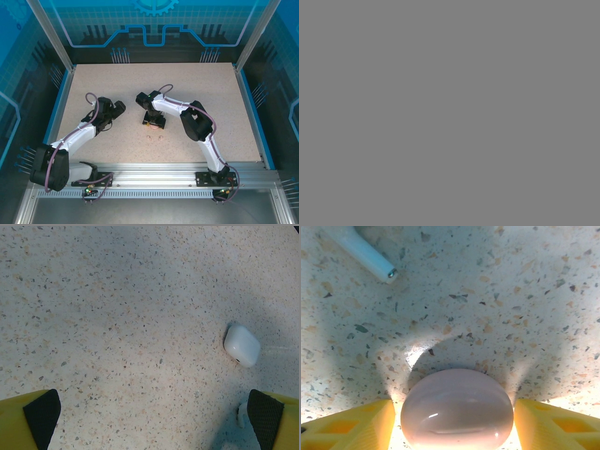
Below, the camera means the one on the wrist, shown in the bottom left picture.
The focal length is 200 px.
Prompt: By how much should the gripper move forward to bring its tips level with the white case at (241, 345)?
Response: 149 millimetres.

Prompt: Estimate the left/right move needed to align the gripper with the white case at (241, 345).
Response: Right: 113 millimetres.

